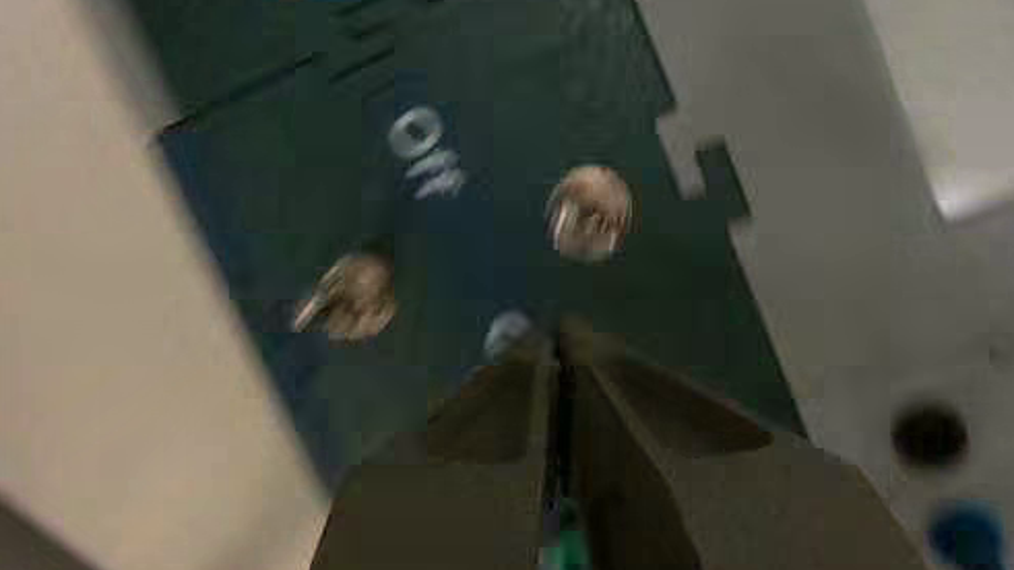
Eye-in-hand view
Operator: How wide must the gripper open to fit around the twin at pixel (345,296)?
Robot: Roughly 2.0 cm.
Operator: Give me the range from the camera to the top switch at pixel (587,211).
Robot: Its depth is about 17.4 cm.
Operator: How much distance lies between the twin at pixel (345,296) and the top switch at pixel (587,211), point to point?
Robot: Best guess: 5.6 cm.
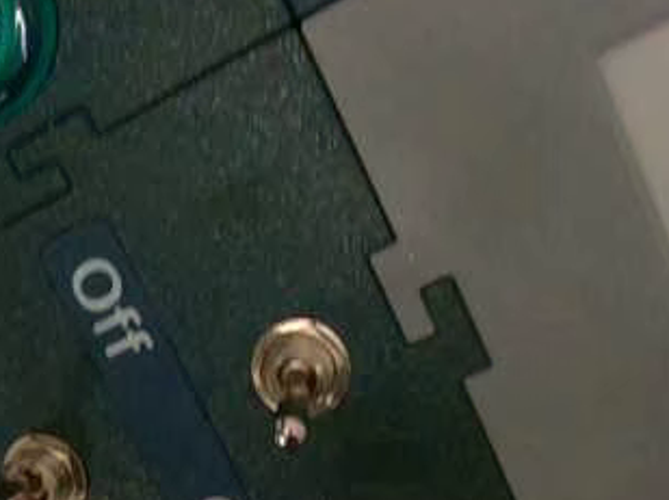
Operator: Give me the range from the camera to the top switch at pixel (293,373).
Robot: Its depth is about 15.6 cm.
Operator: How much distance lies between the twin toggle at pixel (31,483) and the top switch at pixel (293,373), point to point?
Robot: Best guess: 5.2 cm.
